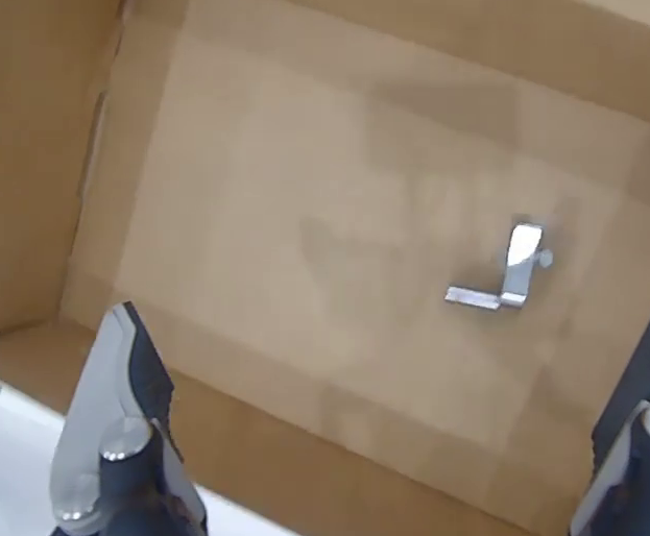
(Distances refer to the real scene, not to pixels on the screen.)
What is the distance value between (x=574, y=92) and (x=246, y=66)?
0.494ft

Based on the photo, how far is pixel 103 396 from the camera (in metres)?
0.100

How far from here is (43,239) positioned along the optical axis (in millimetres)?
267

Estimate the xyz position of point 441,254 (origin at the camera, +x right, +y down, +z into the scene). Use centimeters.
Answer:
(5.8, -0.7, 23.0)

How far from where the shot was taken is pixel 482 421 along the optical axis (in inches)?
9.23

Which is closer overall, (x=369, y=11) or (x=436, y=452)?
(x=369, y=11)

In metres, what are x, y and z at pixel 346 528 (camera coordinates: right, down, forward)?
(0.011, 0.110, 0.210)

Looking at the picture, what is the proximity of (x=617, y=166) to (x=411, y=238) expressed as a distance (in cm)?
9.4

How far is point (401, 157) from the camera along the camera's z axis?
0.230m

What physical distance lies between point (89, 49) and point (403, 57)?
151mm

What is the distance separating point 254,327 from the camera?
0.263 meters

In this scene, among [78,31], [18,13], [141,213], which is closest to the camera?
[18,13]

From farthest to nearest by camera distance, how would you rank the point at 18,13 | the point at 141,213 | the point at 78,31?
the point at 141,213
the point at 78,31
the point at 18,13

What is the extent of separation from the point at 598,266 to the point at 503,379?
0.067 meters

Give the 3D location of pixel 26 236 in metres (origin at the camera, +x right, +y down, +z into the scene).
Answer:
(-0.145, -0.016, 0.257)

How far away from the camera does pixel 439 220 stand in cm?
22.8

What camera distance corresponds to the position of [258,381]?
0.267 meters

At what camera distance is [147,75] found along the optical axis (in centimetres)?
26.0

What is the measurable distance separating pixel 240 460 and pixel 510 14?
21.5cm

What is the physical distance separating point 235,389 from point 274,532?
0.289ft

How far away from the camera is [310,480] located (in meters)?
0.232

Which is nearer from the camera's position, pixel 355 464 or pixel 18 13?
pixel 18 13

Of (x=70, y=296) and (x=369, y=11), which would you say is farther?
(x=70, y=296)
